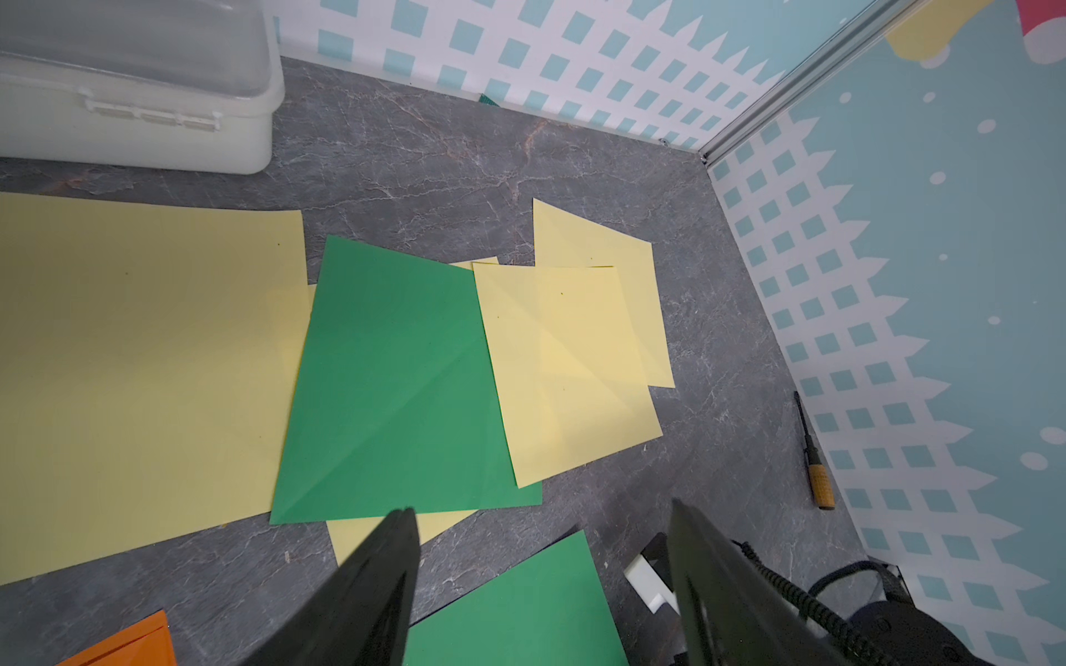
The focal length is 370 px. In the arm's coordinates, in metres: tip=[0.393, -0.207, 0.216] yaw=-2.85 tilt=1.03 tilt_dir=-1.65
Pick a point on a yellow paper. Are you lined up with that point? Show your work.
Yellow paper: at (575, 405)
Where the gripper would land if it went straight down: (385, 524)
Gap right in the image ≈ 0.159 m
Gap up in the image ≈ 0.095 m
Image right, in the arm's axes = (cos(yaw), sin(yaw)) = (cos(-2.85), sin(-2.85)) = (-0.958, -0.287)
Image up, in the arm's axes = (-sin(yaw), cos(yaw)) = (0.287, -0.958)
Move = gap right * image right + gap up * image up = 0.159 * (-0.958, -0.287) + 0.095 * (0.287, -0.958) = (-0.125, -0.137) m
New position = tip + move = (0.393, -0.207) + (-0.125, -0.137) = (0.268, -0.344) m
Distance to move = sqrt((-0.125)^2 + (-0.137)^2) = 0.185 m
Lined up (within 0.02 m)? 0.185 >= 0.02, so no
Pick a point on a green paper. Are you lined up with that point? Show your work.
Green paper: at (394, 438)
Where the gripper would land if it went straight down: (385, 524)
Gap right in the image ≈ -0.004 m
Gap up in the image ≈ 0.052 m
Image right, in the arm's axes = (cos(yaw), sin(yaw)) = (cos(-2.85), sin(-2.85)) = (-0.958, -0.287)
Image up, in the arm's axes = (-sin(yaw), cos(yaw)) = (0.287, -0.958)
Move = gap right * image right + gap up * image up = -0.004 * (-0.958, -0.287) + 0.052 * (0.287, -0.958) = (0.019, -0.049) m
New position = tip + move = (0.393, -0.207) + (0.019, -0.049) = (0.412, -0.256) m
Distance to move = sqrt(0.019^2 + (-0.049)^2) = 0.053 m
Lined up (within 0.02 m)? 0.053 >= 0.02, so no
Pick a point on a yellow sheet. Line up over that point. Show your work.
Yellow sheet: at (153, 329)
Where the gripper would land if it went straight down: (385, 524)
Gap right in the image ≈ -0.149 m
Gap up in the image ≈ 0.097 m
Image right, in the arm's axes = (cos(yaw), sin(yaw)) = (cos(-2.85), sin(-2.85)) = (-0.958, -0.287)
Image up, in the arm's axes = (-sin(yaw), cos(yaw)) = (0.287, -0.958)
Move = gap right * image right + gap up * image up = -0.149 * (-0.958, -0.287) + 0.097 * (0.287, -0.958) = (0.171, -0.050) m
New position = tip + move = (0.393, -0.207) + (0.171, -0.050) = (0.564, -0.257) m
Distance to move = sqrt(0.171^2 + (-0.050)^2) = 0.178 m
Lined up already (within 0.02 m)? 0.178 >= 0.02, so no
